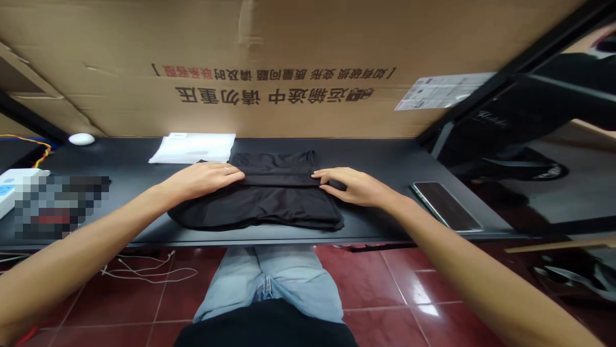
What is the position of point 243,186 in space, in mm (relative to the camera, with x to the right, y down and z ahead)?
(-139, 39, 333)

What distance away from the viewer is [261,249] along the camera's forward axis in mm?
403

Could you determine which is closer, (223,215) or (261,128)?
(223,215)

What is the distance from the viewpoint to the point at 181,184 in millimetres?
224

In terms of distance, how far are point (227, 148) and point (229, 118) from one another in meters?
0.130

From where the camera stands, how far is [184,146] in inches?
14.69

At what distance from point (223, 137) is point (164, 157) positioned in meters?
0.173

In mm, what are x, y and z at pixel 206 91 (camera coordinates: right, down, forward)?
(-223, -241, 318)

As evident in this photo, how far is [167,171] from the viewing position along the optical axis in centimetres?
32.7

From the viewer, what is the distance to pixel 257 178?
357 mm

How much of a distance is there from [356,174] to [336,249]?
95.4cm

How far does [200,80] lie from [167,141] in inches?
9.27

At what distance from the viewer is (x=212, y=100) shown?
13.22 inches

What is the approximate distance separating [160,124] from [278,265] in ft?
1.960

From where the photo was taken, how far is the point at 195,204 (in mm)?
278

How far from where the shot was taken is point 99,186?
0.908ft

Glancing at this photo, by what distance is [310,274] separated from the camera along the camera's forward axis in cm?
36.9

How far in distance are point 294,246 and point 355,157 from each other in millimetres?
450

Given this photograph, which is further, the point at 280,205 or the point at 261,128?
the point at 261,128

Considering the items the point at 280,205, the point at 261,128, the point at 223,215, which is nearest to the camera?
the point at 223,215

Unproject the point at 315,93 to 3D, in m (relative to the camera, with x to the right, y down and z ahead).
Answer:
(0.013, -0.250, 0.406)

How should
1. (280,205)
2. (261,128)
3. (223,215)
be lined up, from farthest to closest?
(261,128) → (280,205) → (223,215)
